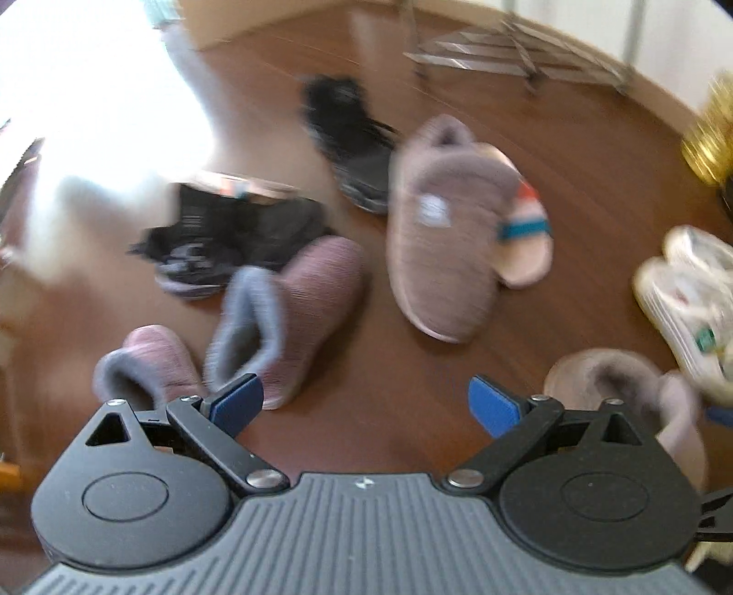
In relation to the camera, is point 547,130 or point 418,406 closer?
point 418,406

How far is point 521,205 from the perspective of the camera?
372 millimetres

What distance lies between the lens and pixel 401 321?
1.323ft

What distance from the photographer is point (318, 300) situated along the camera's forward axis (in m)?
0.362

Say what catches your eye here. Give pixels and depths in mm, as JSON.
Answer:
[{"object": "brown mate", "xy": [435, 238], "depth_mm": 334}]

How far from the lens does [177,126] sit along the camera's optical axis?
739 mm

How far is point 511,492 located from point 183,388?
1.346 ft

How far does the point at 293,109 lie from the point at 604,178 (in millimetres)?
618

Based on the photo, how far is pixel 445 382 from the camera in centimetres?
36.5

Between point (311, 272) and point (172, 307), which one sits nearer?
point (311, 272)

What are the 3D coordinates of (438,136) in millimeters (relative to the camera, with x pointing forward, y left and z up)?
(355, -77, 188)

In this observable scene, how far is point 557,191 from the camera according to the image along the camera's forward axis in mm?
436

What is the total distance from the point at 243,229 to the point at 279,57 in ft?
2.410

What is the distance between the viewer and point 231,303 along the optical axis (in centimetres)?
32.6

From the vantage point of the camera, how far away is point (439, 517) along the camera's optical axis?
0.050 meters

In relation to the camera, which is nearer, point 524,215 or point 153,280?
point 524,215

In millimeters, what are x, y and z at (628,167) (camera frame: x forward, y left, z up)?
(432, -447, 230)

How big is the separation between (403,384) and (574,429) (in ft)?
0.975
